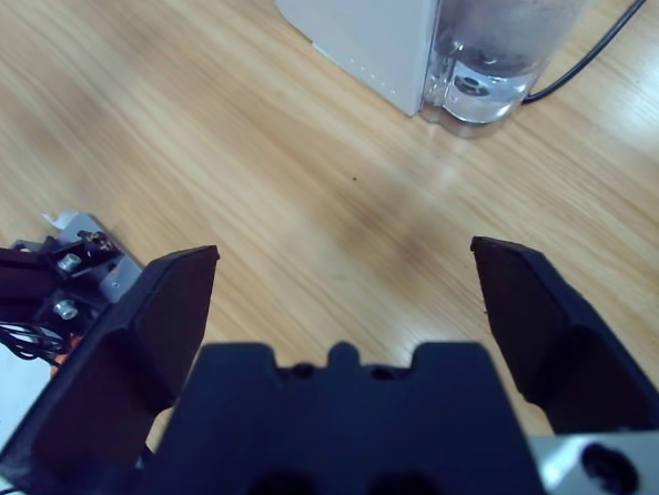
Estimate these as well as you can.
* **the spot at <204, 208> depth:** 322 millimetres
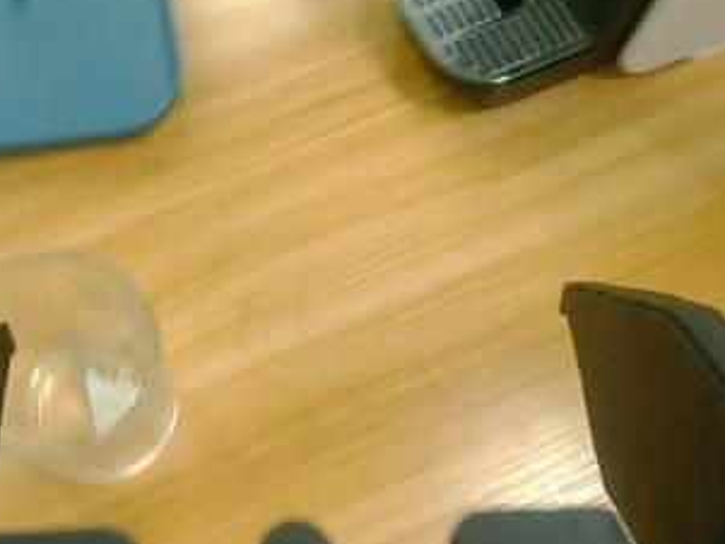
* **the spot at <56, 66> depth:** 361 millimetres
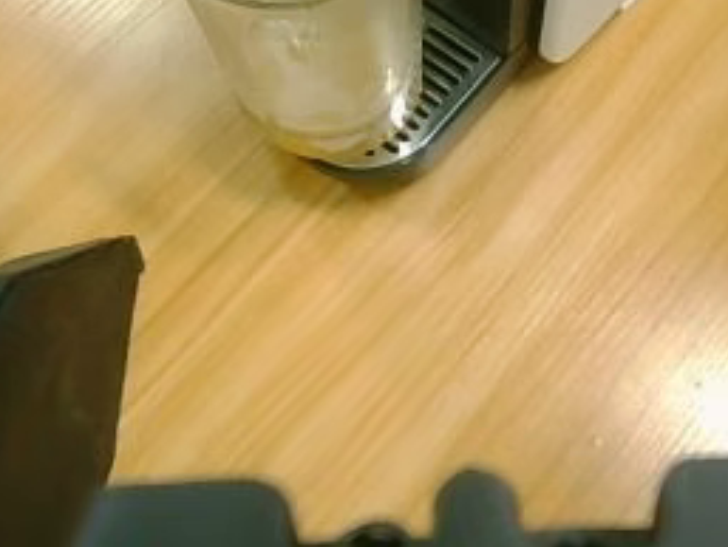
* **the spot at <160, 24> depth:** 355 millimetres
